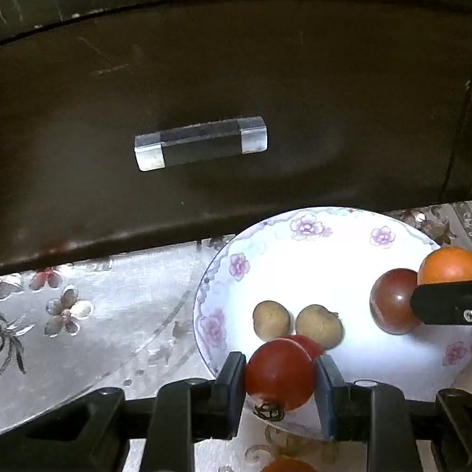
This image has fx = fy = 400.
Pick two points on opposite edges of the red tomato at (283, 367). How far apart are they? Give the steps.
Real size ≈ 2.5 cm
Edges: (271, 404), (292, 341)
Apparent size = √((292 - 271)² + (404 - 341)²) = 66 px
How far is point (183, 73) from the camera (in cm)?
22.6
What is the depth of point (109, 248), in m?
0.307
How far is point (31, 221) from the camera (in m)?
0.266
